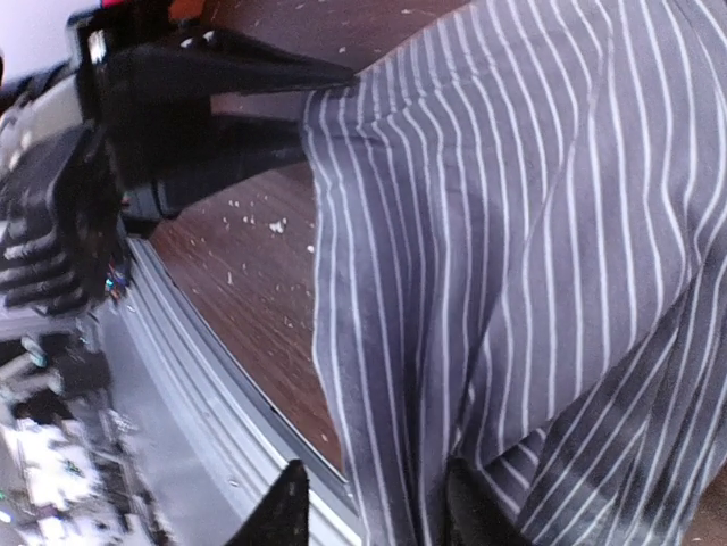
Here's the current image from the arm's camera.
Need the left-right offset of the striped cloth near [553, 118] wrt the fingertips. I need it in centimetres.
5.4 centimetres to the right.
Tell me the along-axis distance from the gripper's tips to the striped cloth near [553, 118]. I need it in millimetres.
About 48 millimetres.
